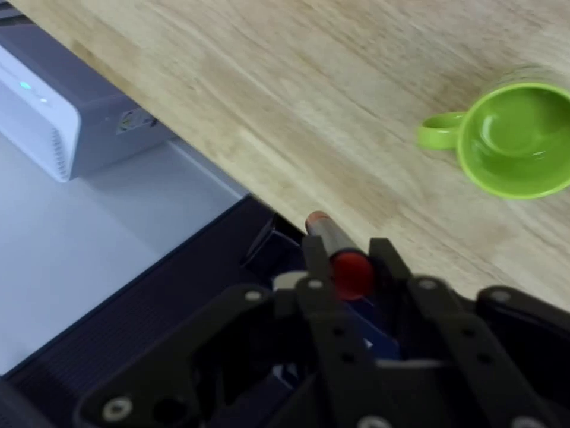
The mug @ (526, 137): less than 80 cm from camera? Yep.
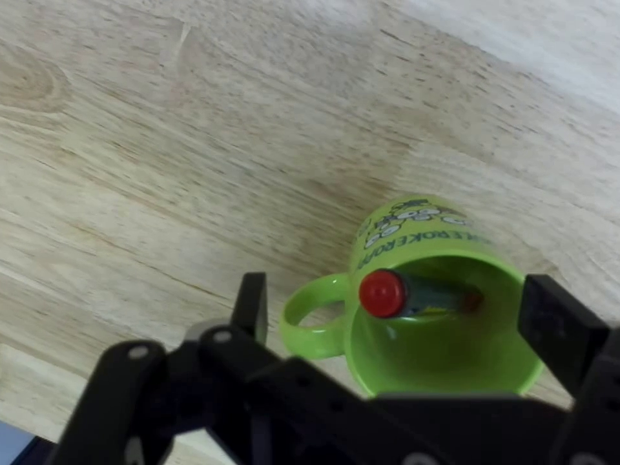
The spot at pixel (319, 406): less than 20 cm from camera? Yep.
